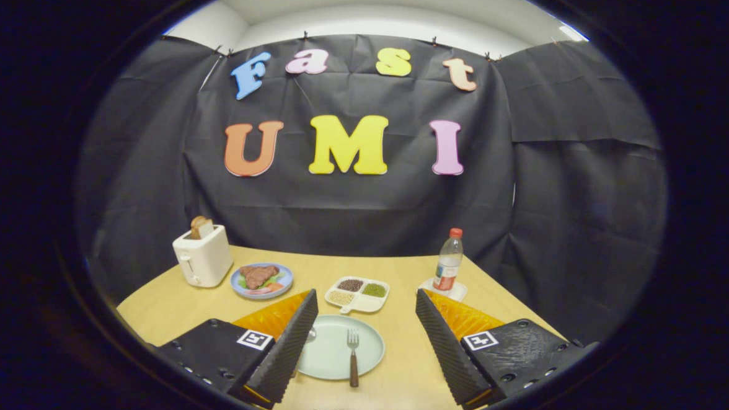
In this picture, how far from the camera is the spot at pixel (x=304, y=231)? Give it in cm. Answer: 89.1 cm
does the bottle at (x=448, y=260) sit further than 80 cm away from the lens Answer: no
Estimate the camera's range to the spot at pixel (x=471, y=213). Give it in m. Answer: 0.921 m
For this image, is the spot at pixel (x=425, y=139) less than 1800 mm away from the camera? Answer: yes
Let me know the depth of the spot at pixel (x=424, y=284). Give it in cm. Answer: 54.2 cm
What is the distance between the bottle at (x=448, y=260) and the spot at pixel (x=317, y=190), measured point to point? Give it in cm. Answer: 64.3 cm
